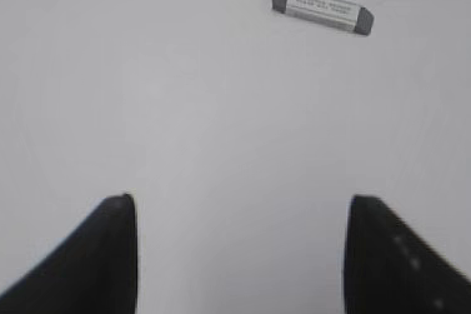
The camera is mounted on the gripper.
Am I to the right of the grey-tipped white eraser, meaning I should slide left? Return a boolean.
false
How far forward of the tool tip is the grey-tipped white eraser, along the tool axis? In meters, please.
0.276 metres
